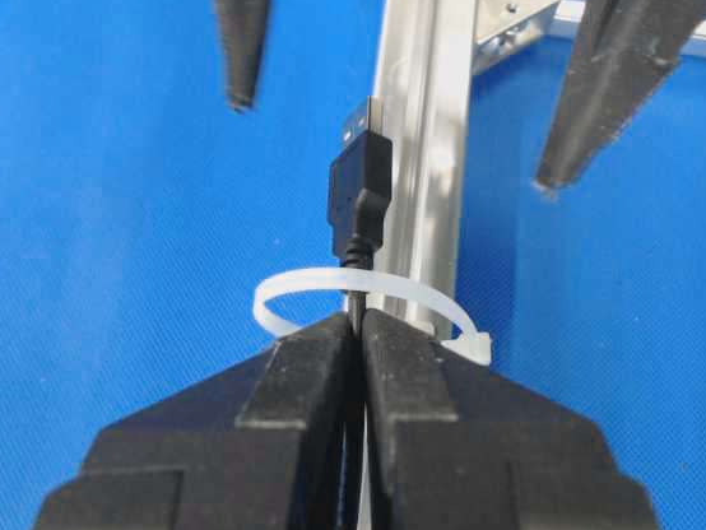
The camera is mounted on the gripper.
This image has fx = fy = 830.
I'd like the distance from the camera to the spot at (241, 478). In inches, please. Round it.
3 inches
If I'm looking through this camera, how far away is the spot at (682, 161)? In inches, please. Round it.
11 inches
How far is the spot at (467, 186) from me, looking through this camera? In inches, please. Round it.
11 inches
